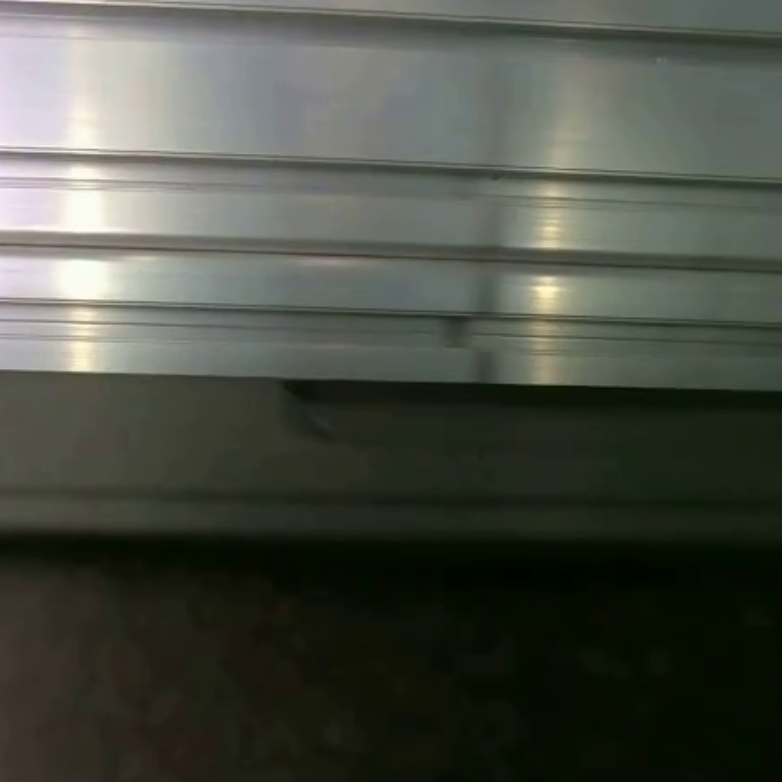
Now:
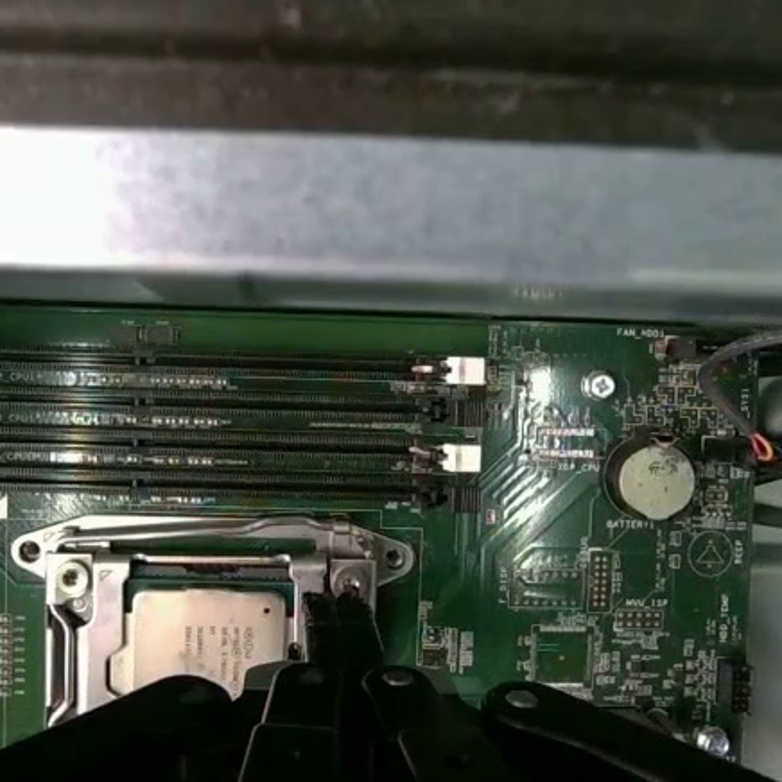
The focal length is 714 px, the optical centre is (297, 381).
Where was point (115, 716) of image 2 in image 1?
on the gripper
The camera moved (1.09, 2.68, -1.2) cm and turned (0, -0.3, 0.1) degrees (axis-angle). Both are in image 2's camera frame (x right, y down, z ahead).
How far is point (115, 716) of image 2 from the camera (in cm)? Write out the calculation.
Match in image 1: it moves with the camera, so can't triangulate
Depth ≈ 10.0 cm
